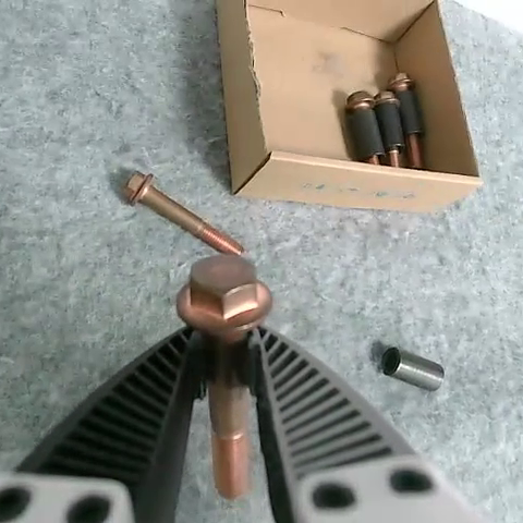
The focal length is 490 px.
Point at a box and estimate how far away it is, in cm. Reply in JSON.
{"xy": [294, 55], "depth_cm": 34.8}
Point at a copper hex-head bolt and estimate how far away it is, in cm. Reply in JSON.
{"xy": [224, 302], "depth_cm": 10.0}
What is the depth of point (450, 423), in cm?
30.4
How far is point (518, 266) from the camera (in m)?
0.374
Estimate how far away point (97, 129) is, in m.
0.275
